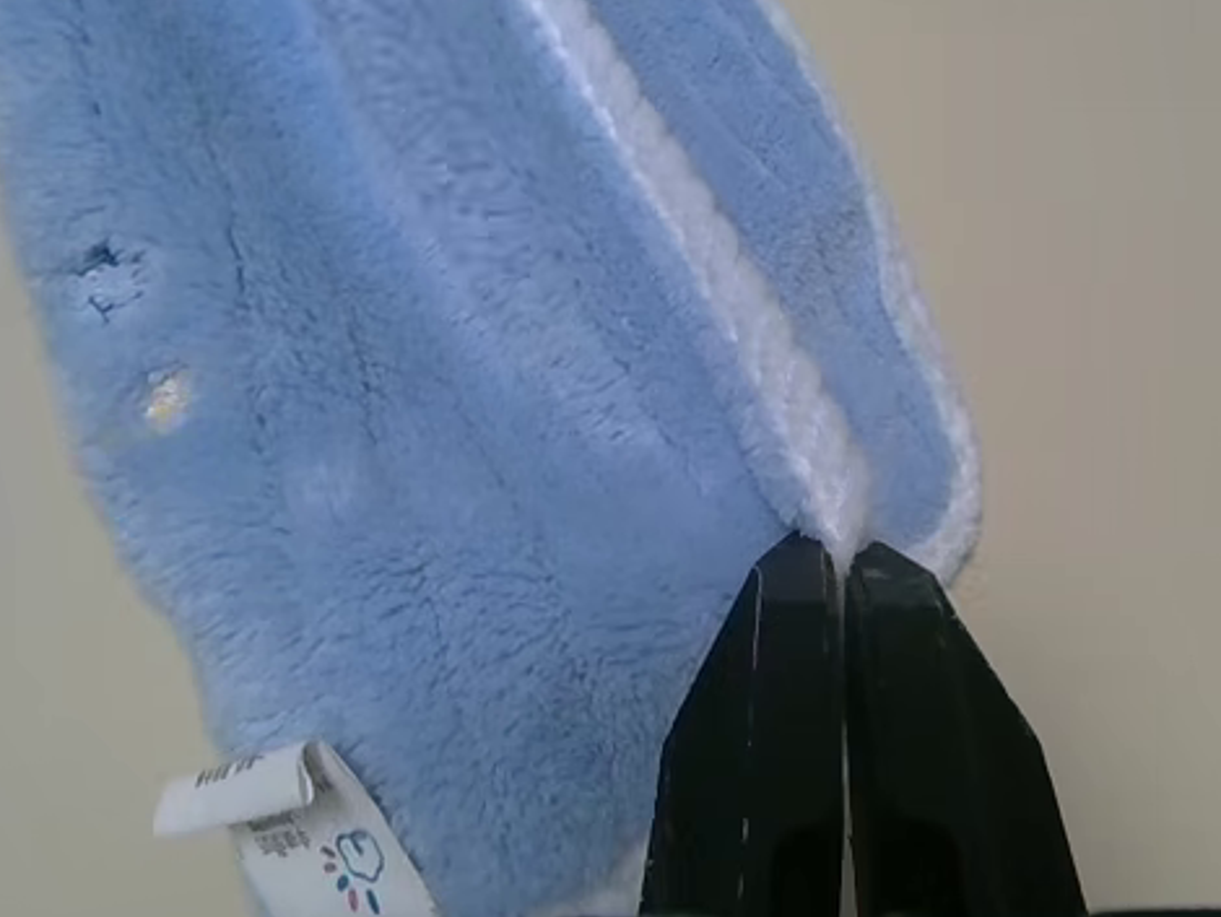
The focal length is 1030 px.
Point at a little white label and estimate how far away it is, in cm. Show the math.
Position in the image: (331, 874)
Opposite edges: (270, 910), (367, 799)
Size in the image = √((367 - 270)² + (910 - 799)²) = 147 px
Actual size ≈ 1.7 cm
Depth = focal length · actual size / size in the image = 1030 · 1.7 / 147 = 11.9 cm
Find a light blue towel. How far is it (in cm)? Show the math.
Position in the image: (468, 318)
Opposite edges: (91, 484), (844, 144)
Size in the image = √((844 - 91)² + (484 - 144)²) = 826 px
Actual size ≈ 11.6 cm
Depth = focal length · actual size / size in the image = 1030 · 11.6 / 826 = 14.5 cm
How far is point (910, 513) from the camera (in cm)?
14.7
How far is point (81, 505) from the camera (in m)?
0.13
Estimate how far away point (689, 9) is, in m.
0.16
